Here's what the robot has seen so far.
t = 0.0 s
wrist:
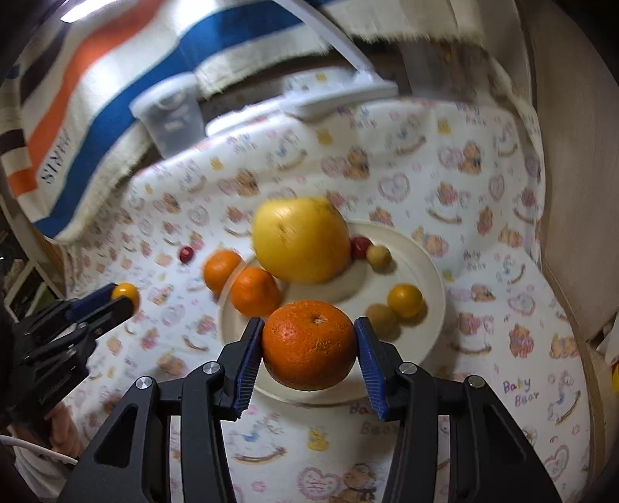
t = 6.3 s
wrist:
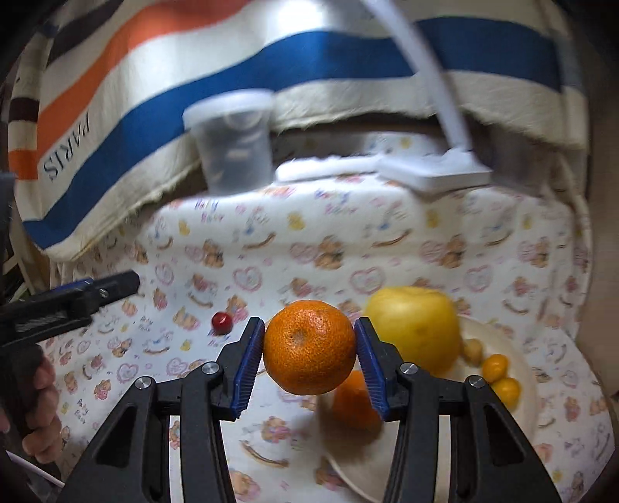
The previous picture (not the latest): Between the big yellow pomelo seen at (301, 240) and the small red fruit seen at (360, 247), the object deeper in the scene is the small red fruit.
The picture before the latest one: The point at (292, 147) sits 23.9 cm from the camera.
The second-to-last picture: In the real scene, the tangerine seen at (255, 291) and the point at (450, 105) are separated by 27.5 cm, point to point.
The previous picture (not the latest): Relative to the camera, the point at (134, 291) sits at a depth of 15.4 cm.
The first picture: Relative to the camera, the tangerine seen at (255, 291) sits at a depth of 19.5 cm.
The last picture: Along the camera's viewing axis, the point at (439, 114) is 20.0 cm out.
